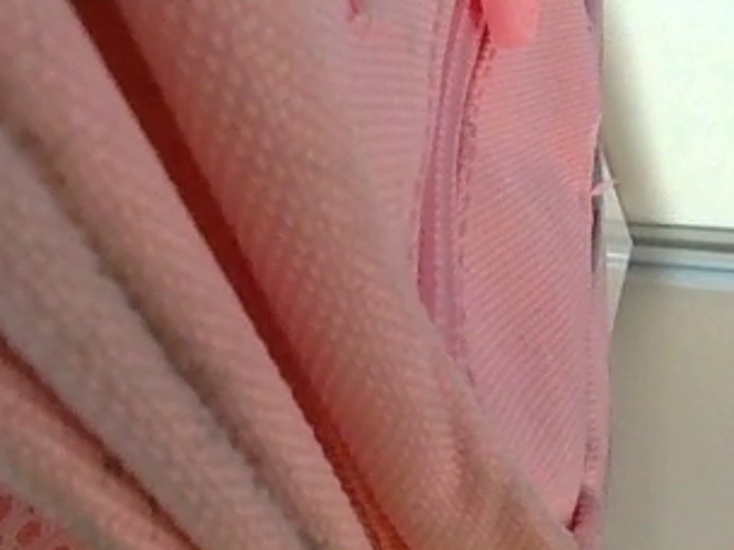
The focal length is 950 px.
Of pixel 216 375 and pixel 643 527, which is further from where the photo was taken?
pixel 643 527

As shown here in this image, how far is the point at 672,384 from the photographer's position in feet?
2.55

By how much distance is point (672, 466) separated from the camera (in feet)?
2.46

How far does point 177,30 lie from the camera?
6.5 centimetres

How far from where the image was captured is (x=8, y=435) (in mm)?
58

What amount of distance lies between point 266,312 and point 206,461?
0.02 m

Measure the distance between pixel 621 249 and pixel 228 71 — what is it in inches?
28.01

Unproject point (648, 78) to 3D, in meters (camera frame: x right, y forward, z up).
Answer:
(0.183, 0.639, 0.126)

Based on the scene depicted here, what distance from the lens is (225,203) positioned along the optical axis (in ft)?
0.23

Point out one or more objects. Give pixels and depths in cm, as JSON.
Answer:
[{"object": "bag", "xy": [303, 293], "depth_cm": 7.5}]

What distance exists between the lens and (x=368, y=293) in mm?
77

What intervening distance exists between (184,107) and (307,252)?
0.56 inches

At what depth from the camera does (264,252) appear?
73mm

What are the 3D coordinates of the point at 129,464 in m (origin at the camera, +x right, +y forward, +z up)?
(-0.016, 0.062, -0.013)

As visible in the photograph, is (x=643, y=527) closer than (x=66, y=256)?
No

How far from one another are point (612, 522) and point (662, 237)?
0.798ft

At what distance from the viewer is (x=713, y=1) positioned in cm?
56.1

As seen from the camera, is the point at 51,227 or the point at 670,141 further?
the point at 670,141
